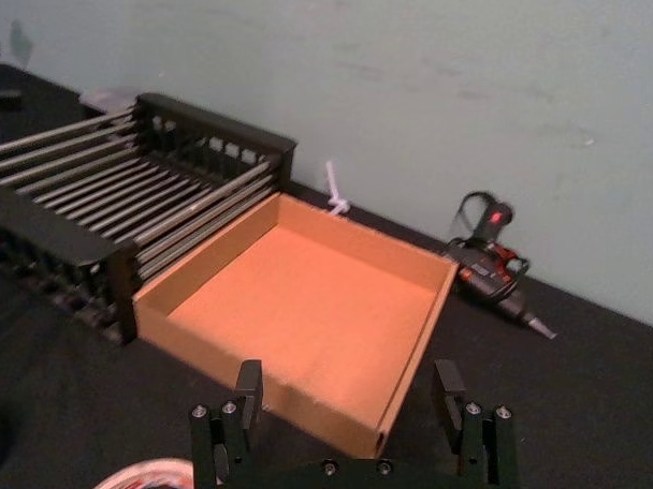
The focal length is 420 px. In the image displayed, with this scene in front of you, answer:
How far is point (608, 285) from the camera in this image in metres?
0.44

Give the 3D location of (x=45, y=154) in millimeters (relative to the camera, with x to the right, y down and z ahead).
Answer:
(-281, -90, 424)

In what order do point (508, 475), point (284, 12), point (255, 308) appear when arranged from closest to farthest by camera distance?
1. point (508, 475)
2. point (255, 308)
3. point (284, 12)

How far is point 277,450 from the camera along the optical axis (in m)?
0.27

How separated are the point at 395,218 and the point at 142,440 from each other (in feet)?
1.21

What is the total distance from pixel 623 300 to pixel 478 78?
11.02 inches

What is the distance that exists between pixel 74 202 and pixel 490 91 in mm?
438

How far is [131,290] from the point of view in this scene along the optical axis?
30.6 centimetres

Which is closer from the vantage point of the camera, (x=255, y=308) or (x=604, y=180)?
(x=255, y=308)

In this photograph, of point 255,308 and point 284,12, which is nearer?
point 255,308

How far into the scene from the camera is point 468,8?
0.39 meters

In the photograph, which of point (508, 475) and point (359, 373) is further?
point (359, 373)

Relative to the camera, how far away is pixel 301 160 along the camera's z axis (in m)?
0.56

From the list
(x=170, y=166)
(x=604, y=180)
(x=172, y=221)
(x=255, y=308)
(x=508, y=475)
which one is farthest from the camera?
(x=170, y=166)

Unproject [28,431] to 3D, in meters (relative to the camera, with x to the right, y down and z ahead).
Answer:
(-0.181, 0.114, 0.257)

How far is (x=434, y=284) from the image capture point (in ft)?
1.36

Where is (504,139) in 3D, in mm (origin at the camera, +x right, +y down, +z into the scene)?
(181, -107, 426)

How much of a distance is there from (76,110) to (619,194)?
0.74 m

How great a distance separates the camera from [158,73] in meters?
0.62

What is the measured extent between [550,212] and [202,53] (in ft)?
1.55

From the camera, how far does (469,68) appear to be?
1.351 ft

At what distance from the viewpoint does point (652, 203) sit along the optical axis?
0.39 metres

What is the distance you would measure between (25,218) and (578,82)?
1.504ft
